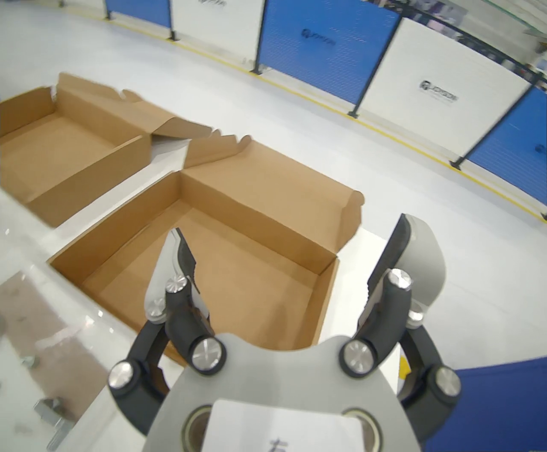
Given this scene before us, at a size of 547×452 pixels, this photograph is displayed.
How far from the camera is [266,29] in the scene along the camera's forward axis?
2533mm

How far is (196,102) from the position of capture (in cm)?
202.7

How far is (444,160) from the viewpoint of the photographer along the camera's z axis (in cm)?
267.5

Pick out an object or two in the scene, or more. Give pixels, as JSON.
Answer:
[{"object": "clear plastic tray", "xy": [25, 295]}, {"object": "small metal bracket", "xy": [52, 410]}]

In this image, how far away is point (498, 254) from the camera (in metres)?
1.747

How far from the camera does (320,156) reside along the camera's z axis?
1.976m

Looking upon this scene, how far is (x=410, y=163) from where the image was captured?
2.359m

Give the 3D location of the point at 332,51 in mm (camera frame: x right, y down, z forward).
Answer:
(633, -2000, 2415)

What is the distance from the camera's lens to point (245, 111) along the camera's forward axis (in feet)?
7.076

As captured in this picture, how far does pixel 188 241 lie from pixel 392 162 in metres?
2.467

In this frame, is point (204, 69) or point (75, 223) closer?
point (75, 223)

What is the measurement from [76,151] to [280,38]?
10.060ft

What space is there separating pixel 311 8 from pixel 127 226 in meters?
3.079

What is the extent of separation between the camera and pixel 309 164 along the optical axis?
1847 mm

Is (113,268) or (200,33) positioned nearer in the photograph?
(113,268)

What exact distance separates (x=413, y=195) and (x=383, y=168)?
40.2 centimetres

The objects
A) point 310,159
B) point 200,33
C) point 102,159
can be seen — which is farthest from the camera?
point 200,33

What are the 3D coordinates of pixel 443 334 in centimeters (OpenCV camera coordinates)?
(96.3, 69.7, 116.3)
